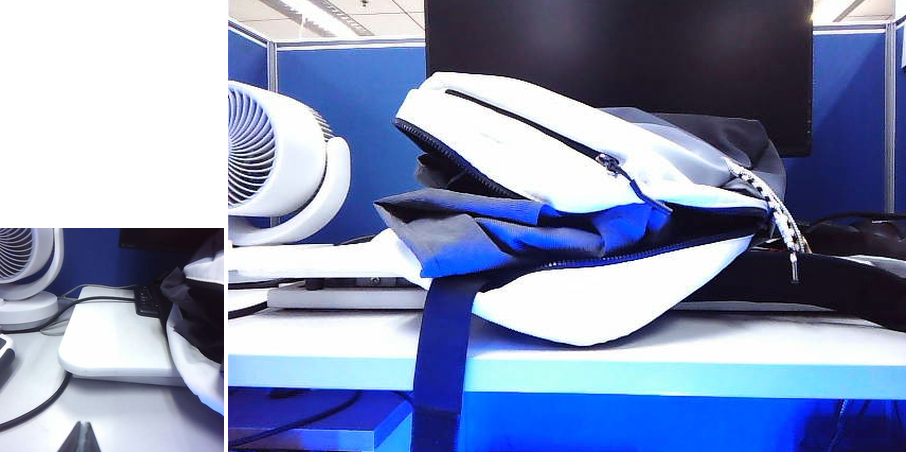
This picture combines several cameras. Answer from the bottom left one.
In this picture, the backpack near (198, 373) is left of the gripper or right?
Right, as far as I can tell.

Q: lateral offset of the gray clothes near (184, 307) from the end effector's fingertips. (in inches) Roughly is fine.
5 in to the right, more or less.

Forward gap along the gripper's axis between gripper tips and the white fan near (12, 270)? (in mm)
I'd say 393 mm.

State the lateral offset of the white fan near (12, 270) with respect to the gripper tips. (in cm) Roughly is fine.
Maybe 19 cm to the left.

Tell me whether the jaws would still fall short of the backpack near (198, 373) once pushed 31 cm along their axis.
Nope.

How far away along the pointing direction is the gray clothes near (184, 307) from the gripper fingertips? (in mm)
232 mm forward.

